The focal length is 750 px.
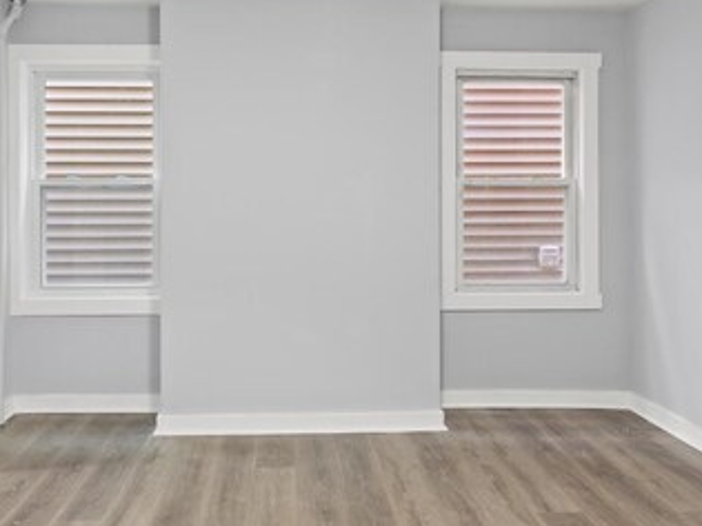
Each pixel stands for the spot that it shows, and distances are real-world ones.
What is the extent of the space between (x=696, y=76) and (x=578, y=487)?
2205 mm

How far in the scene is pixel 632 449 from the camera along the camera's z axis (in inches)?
162

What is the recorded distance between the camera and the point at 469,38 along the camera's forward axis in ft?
15.3

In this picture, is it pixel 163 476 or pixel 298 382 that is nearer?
pixel 163 476

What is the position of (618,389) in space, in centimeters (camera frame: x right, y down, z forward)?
(168, 78, 492)

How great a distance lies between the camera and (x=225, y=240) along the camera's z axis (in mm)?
4263

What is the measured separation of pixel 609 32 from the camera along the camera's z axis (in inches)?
188

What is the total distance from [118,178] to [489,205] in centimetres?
235

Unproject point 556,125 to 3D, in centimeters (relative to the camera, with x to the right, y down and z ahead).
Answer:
(132, -89, 486)

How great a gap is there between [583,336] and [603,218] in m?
0.76

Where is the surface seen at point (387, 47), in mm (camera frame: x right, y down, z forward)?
(209, -1241, 4253)

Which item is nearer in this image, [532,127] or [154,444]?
[154,444]

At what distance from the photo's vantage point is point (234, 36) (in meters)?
4.17

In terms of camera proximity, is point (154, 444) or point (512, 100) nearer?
point (154, 444)

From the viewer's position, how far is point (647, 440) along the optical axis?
427 cm

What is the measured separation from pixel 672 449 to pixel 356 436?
1.66 metres

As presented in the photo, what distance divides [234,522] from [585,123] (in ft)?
10.6

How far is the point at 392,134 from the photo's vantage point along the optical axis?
4.29 metres

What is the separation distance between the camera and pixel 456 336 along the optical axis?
481 centimetres

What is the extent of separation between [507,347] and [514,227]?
761 mm

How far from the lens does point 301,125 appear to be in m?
4.25
